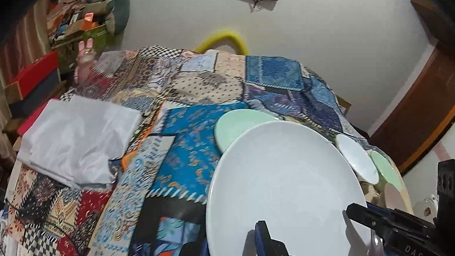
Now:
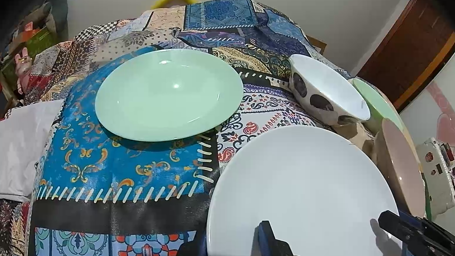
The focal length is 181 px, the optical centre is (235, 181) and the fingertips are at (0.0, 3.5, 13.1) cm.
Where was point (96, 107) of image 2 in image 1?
[218, 143]
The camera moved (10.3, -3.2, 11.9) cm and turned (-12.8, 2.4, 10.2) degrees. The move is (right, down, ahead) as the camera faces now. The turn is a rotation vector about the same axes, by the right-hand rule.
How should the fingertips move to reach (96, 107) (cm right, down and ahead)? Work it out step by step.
Match in image 1: (218, 143)
Lens distortion: too large to triangulate
Estimated depth ≈ 14.4 cm
Right of the camera ≈ -15.6 cm
Down from the camera ≈ -8.3 cm
From the fingertips = (right, down, depth) - fingertips = (-15.6, -8.3, 14.4) - (0.0, 3.5, 13.1) = (-15.6, -11.8, 1.3) cm
Between the fingers? no
